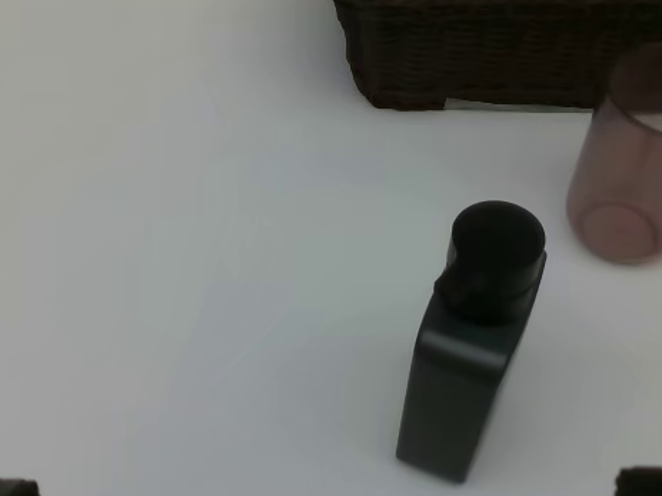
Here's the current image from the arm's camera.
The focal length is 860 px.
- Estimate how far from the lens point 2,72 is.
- 0.527 m.
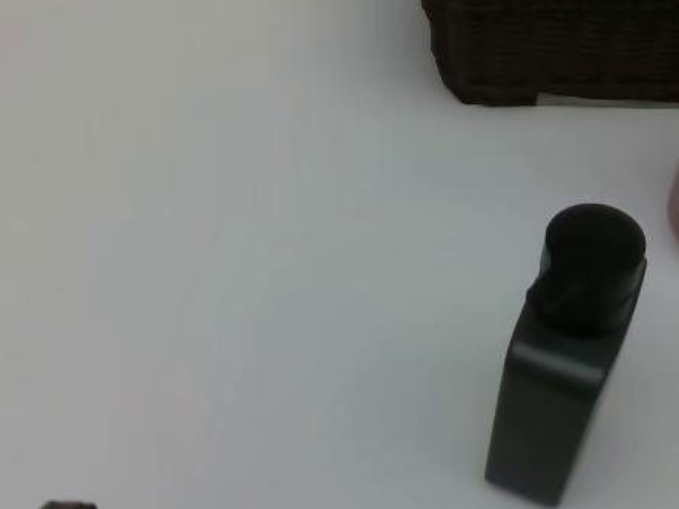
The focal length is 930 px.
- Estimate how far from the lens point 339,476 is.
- 0.385 m.
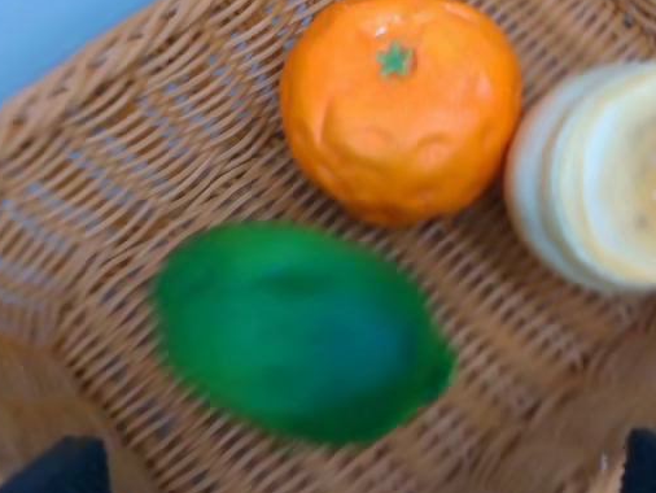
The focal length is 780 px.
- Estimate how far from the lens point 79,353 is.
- 0.264 m.
